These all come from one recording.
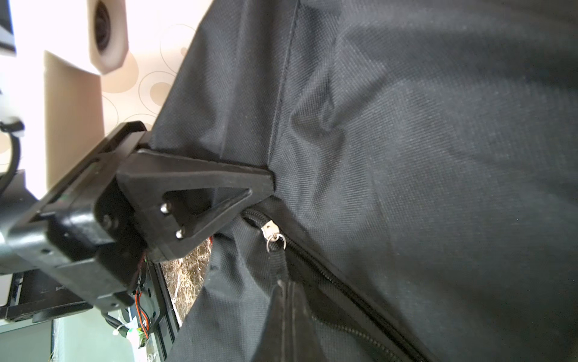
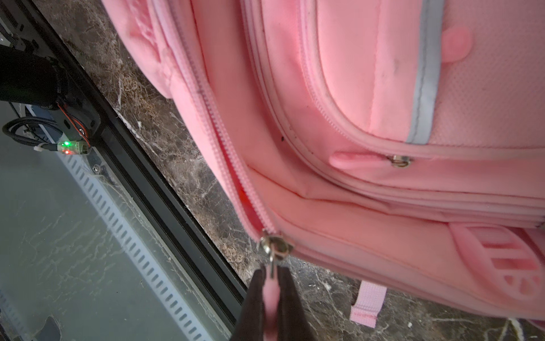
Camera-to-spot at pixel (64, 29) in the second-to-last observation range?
2.8 in
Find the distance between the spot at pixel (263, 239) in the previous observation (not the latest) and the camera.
5.3 in
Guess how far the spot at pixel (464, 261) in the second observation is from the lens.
4.5 in
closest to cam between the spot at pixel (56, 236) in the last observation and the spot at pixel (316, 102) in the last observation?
The spot at pixel (316, 102) in the last observation
